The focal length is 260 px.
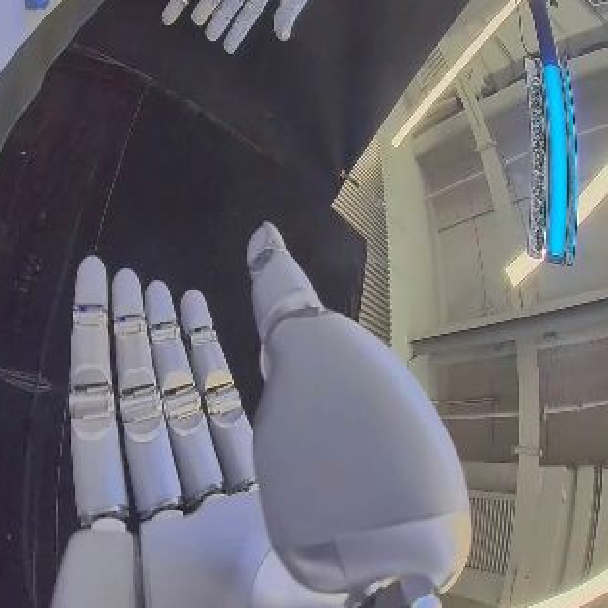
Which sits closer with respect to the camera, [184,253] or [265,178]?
[184,253]

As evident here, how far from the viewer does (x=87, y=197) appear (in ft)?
1.743

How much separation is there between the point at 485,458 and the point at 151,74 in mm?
2768

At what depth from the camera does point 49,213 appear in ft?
1.502

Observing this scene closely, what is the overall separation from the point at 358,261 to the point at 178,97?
3.141 ft

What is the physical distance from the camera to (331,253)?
114.0cm

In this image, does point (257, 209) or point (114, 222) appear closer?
point (114, 222)

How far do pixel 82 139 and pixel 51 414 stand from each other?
608mm

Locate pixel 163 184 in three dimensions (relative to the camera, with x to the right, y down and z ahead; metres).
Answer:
(-0.409, -0.295, 0.678)

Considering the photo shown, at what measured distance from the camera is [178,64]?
695 mm

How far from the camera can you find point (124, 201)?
599 mm

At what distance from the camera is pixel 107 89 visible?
0.566 m

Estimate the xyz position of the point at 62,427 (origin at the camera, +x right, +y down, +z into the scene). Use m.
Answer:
(-0.597, 0.236, 0.440)

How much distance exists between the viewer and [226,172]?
829mm

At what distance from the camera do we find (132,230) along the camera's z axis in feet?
2.002

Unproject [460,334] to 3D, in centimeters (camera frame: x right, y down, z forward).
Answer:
(104.5, 14.4, 157.8)

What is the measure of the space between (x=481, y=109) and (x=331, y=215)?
204.9cm

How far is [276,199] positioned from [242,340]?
0.449m

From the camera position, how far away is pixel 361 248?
1.304 metres

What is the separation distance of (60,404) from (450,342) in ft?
6.492

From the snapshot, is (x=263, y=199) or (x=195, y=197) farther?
(x=263, y=199)

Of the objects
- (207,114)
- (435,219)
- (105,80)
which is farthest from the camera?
(435,219)

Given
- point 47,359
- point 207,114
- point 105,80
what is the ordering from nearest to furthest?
point 47,359
point 105,80
point 207,114
